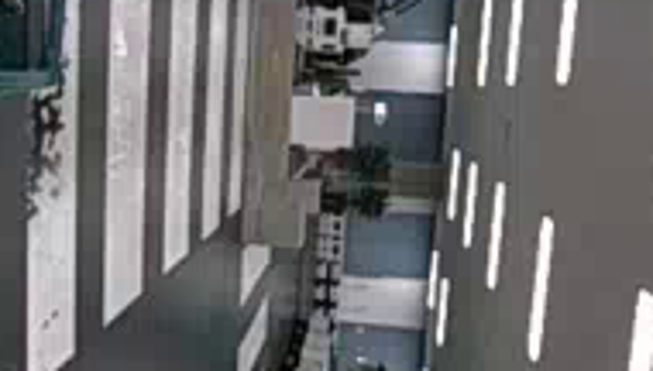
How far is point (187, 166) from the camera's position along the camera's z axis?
4554mm

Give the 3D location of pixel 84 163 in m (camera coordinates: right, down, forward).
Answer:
(-0.954, -0.087, 2.872)

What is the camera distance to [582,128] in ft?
18.712

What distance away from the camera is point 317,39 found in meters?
9.188

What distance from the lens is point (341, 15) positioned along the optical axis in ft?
30.175

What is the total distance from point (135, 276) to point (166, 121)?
0.883 metres

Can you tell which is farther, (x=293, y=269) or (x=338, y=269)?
(x=338, y=269)

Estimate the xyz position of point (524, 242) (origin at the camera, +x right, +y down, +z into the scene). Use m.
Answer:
(1.903, 0.554, 7.377)

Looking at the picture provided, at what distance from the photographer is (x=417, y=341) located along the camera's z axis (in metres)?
14.151

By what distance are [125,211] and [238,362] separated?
396.7 centimetres

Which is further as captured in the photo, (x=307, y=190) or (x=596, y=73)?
(x=307, y=190)

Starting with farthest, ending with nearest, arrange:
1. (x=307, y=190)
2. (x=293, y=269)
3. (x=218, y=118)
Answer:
1. (x=293, y=269)
2. (x=307, y=190)
3. (x=218, y=118)

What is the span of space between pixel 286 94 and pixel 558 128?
284.8 centimetres

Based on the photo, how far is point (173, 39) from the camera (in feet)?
13.147

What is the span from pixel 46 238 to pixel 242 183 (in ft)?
13.215

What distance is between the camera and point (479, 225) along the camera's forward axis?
9973 mm

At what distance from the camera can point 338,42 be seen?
9.263 m

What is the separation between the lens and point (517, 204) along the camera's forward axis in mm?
7763

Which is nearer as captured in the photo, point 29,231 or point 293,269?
point 29,231

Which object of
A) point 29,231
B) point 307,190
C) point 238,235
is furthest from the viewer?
point 307,190

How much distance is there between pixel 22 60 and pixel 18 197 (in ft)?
6.716

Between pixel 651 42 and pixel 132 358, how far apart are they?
3408 mm

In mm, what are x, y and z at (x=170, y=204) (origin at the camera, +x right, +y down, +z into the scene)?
(-893, 108, 4191)
